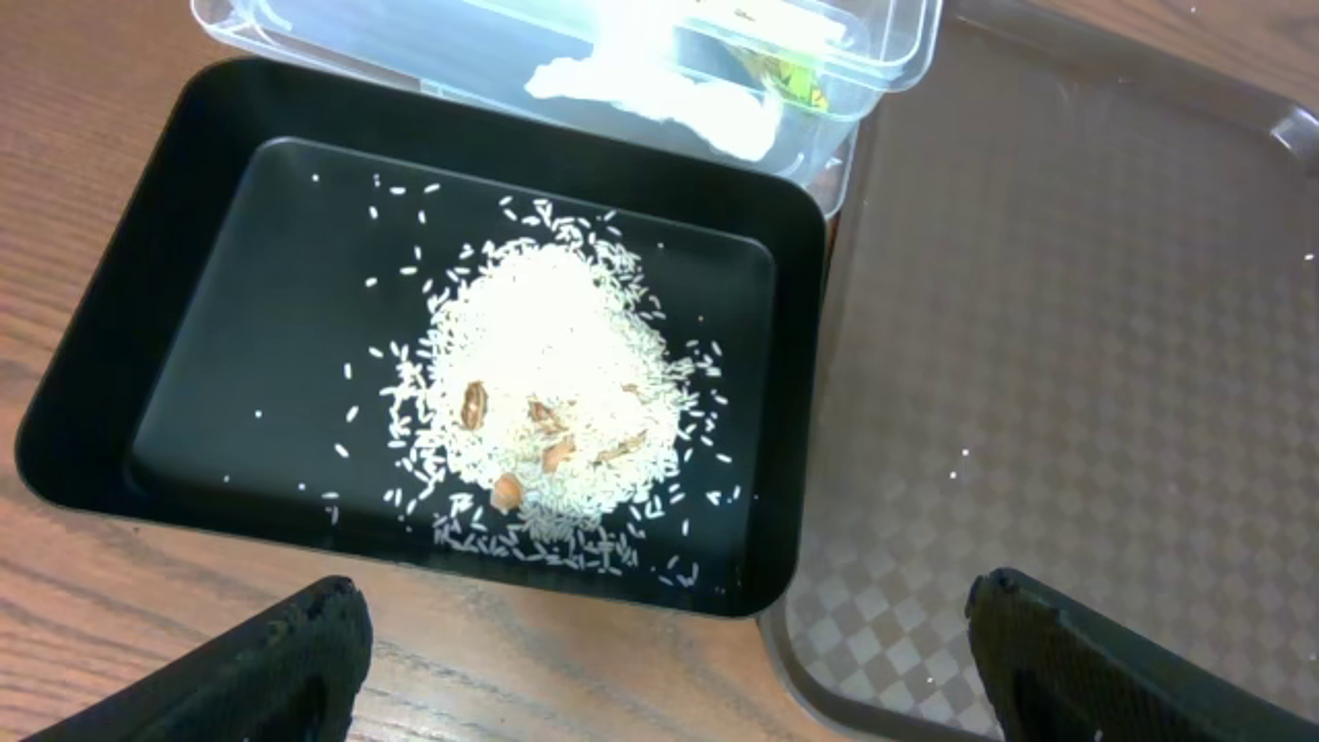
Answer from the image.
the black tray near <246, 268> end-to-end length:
275 mm
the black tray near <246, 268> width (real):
192 mm
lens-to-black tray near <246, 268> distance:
288 mm
